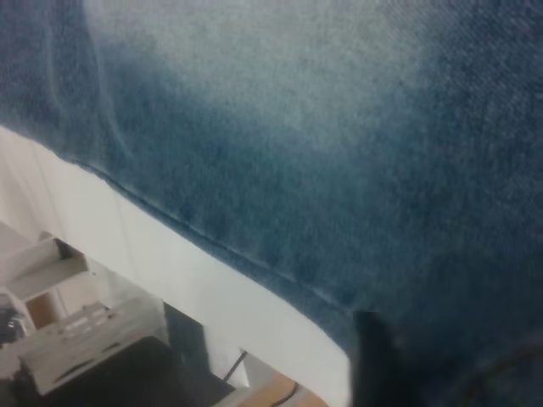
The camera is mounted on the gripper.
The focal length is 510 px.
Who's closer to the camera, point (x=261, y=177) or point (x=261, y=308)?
That's point (x=261, y=177).

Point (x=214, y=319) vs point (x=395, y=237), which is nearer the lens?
Point (x=395, y=237) sits closer.

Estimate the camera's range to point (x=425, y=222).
That's 142 mm.

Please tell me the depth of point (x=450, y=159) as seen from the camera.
I'd estimate 131 mm.

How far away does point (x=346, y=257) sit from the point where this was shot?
Approximately 168 mm.

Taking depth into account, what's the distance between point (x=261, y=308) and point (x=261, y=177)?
approx 74 mm

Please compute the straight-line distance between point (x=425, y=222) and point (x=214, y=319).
Around 164 mm, point to point.

